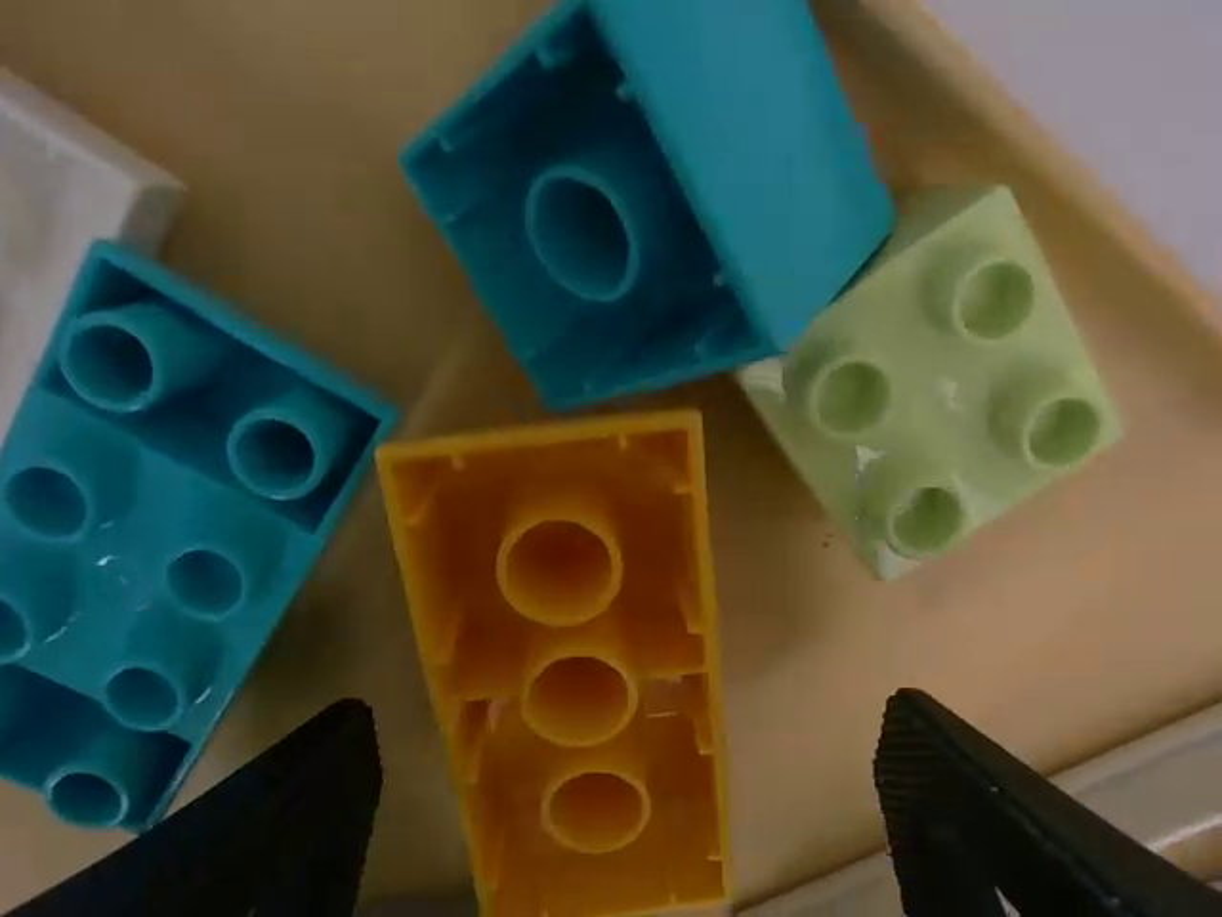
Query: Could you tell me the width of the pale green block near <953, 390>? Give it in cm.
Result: 3.1 centimetres
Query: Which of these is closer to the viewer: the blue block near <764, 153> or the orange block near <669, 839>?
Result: The blue block
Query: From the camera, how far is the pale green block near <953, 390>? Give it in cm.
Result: 7.5 centimetres
